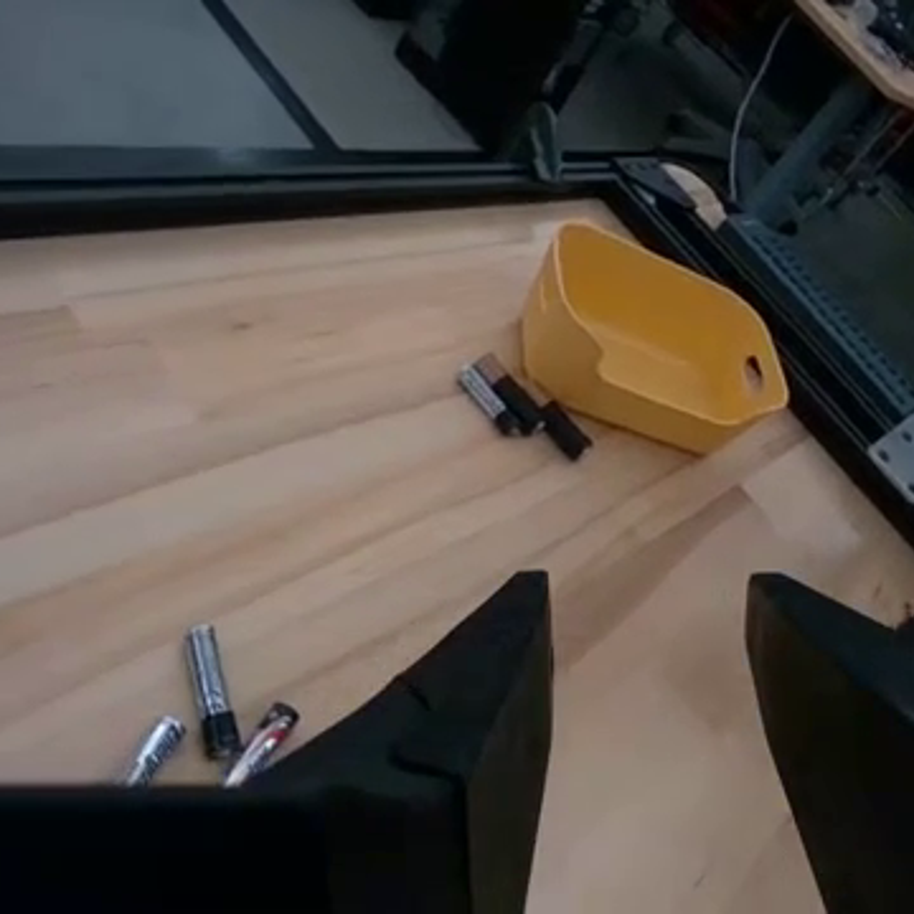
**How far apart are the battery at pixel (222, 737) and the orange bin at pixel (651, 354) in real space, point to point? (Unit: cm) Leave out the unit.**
35.5

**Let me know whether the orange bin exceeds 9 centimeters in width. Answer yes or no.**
Yes

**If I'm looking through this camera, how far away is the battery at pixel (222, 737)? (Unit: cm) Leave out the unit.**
26.0

